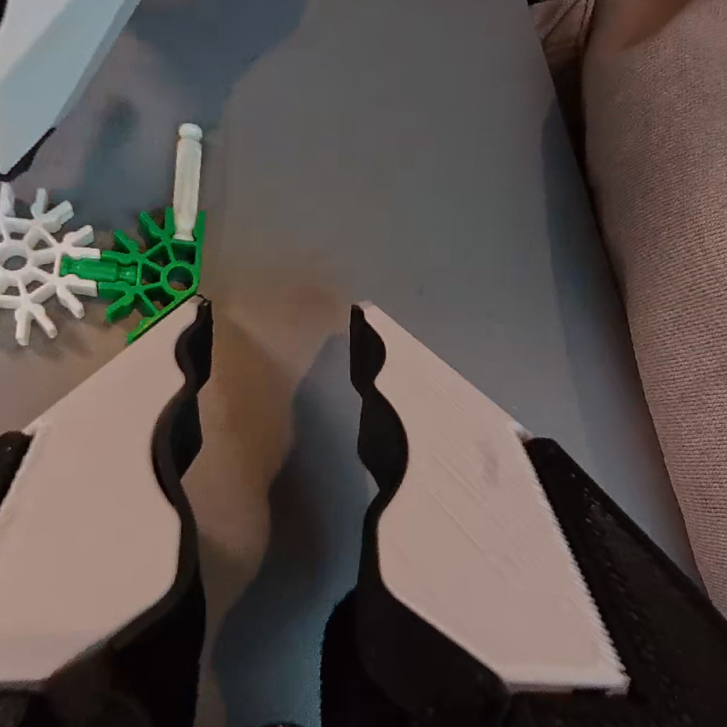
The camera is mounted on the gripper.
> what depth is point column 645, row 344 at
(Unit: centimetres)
18.0 cm.
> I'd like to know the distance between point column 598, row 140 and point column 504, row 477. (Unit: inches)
5.5 in.
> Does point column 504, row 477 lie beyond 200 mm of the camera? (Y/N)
N.
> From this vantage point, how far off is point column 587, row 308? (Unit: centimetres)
19.6 cm.
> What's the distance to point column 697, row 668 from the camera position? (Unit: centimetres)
6.9 cm.
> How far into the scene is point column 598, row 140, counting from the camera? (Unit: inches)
7.6 in.
